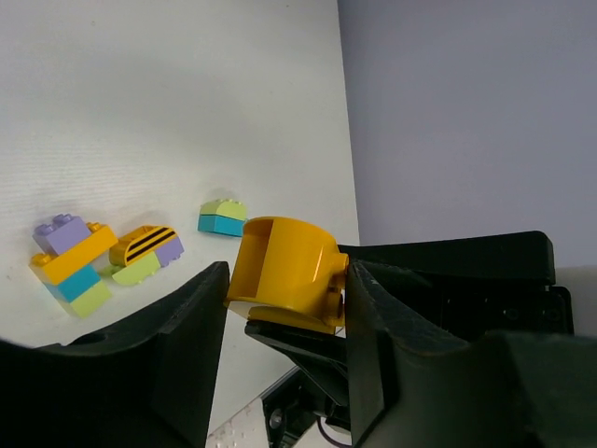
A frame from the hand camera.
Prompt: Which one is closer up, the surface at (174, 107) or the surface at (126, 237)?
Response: the surface at (126, 237)

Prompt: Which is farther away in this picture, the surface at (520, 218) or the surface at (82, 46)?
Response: the surface at (520, 218)

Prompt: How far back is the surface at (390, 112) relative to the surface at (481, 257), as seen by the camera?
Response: roughly 56.3 centimetres

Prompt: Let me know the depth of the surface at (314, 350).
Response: roughly 14.7 centimetres

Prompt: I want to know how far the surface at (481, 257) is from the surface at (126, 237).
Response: roughly 31.9 centimetres

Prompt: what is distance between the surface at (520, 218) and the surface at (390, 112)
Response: roughly 30.8 centimetres

